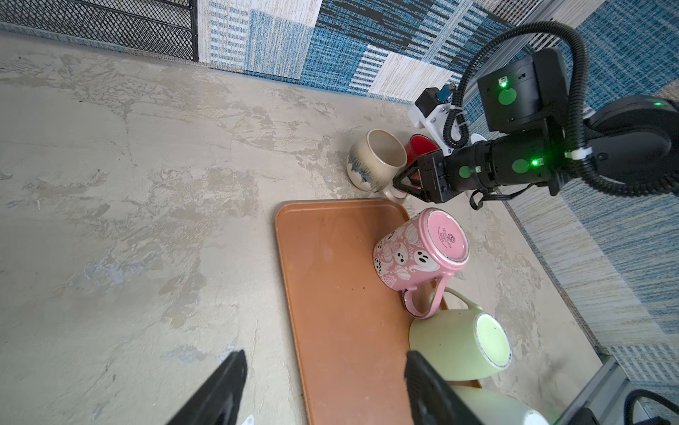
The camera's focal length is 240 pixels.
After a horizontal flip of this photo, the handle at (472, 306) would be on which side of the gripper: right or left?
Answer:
Left.
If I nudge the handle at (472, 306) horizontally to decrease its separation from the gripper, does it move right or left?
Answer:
Left.
